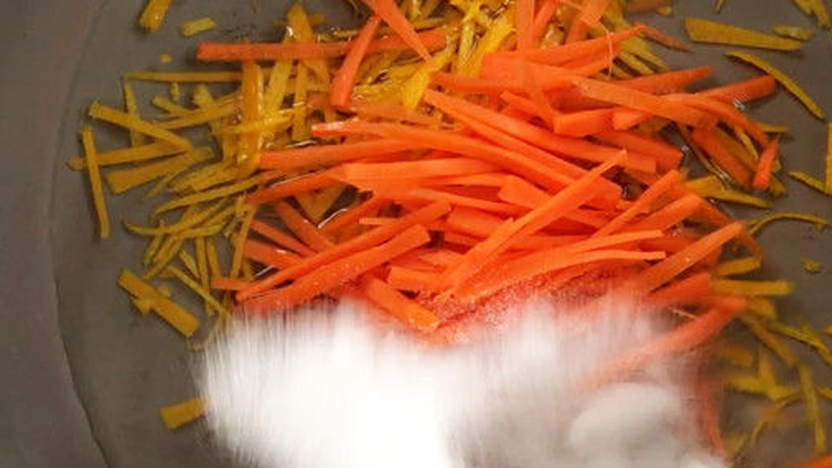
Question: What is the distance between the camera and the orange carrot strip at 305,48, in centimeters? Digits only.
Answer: 28.5

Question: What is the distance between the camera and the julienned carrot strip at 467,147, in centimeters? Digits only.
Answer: 27.2

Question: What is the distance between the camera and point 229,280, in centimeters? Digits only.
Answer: 28.3

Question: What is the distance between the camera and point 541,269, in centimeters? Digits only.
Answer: 26.8

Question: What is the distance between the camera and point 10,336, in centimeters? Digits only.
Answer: 28.2

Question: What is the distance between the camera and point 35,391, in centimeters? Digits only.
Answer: 28.3

